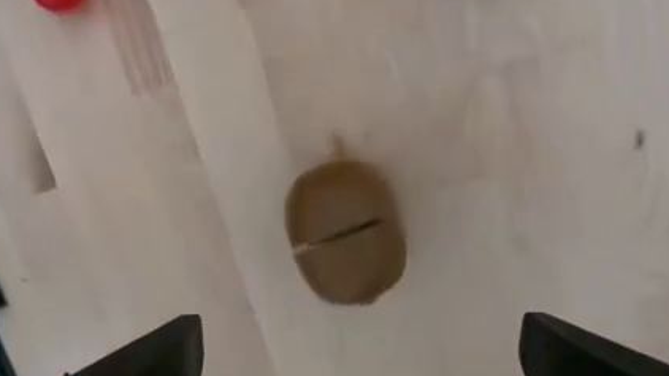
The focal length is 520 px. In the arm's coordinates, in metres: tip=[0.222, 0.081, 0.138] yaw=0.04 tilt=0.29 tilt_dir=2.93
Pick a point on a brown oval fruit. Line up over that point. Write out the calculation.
Brown oval fruit: at (346, 235)
Going straight down, the gripper lands at: (419, 199)
Gap right in the image ~ -0.026 m
Gap up in the image ~ -0.009 m
Image right, in the arm's axes = (cos(yaw), sin(yaw)) = (cos(0.04), sin(0.04)) = (0.999, 0.040)
Image up, in the arm's axes = (-sin(yaw), cos(yaw)) = (-0.040, 0.999)
Move = gap right * image right + gap up * image up = -0.026 * (0.999, 0.040) + (-0.009) * (-0.040, 0.999) = (-0.026, -0.010) m
New position = tip + move = (0.222, 0.081) + (-0.026, -0.010) = (0.196, 0.071) m
Length of the move = sqrt((-0.026)**2 + (-0.010)**2) = 0.028 m
Lined up already (within 0.02 m)? 0.028 >= 0.02, so no
